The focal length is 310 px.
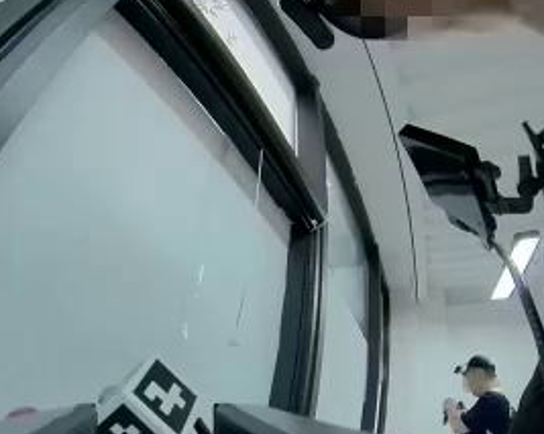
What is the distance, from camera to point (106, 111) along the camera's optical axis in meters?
0.399

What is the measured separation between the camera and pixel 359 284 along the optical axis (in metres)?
2.597

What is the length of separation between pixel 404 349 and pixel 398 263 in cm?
138.2

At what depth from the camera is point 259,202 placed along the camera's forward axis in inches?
32.53

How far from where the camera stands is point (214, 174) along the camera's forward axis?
0.644 meters

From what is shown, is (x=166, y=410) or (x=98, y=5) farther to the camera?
(x=98, y=5)

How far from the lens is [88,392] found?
11.14 inches

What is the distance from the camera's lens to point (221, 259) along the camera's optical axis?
613 millimetres

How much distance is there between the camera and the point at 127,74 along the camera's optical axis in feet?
1.491

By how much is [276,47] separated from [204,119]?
96.7 centimetres

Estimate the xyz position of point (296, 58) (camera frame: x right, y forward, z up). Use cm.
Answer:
(14.5, 146.0, 74.3)

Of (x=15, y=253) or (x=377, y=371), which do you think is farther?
(x=377, y=371)

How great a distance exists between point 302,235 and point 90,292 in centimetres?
74.0

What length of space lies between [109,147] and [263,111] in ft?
1.240

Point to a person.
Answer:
(481,402)

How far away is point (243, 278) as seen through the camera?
687 millimetres

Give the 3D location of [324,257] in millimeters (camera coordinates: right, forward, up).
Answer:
(161, 966, -120)

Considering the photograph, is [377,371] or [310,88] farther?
[377,371]
